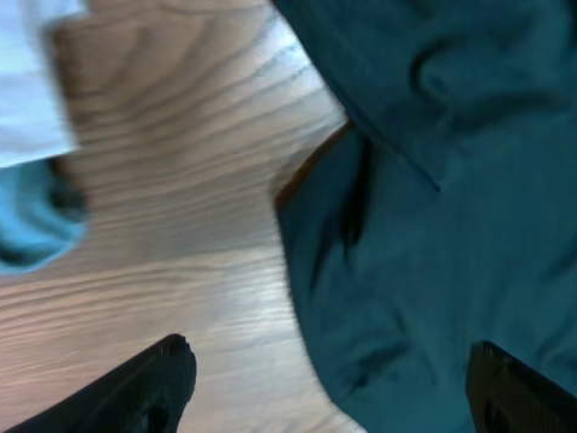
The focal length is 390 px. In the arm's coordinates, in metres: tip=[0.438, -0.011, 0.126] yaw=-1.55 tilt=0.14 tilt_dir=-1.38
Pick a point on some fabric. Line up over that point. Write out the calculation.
Fabric: pixel (495, 220)
Where the gripper would land: (295, 175)
Gap right in the picture ~ 0.126 m
Gap up in the picture ~ -0.035 m
Picture right, in the arm's axes = (cos(yaw), sin(yaw)) = (cos(-1.55), sin(-1.55)) = (0.021, -1.000)
Picture up, in the arm's axes = (-sin(yaw), cos(yaw)) = (1.000, 0.021)
Move = gap right * picture right + gap up * picture up = 0.126 * (0.021, -1.000) + (-0.035) * (1.000, 0.021) = (-0.032, -0.127) m
New position = tip + move = (0.438, -0.011) + (-0.032, -0.127) = (0.406, -0.138) m
Length of the move = sqrt((-0.032)**2 + (-0.127)**2) = 0.131 m
Lined up already (within 0.02 m)? 0.131 >= 0.02, so no
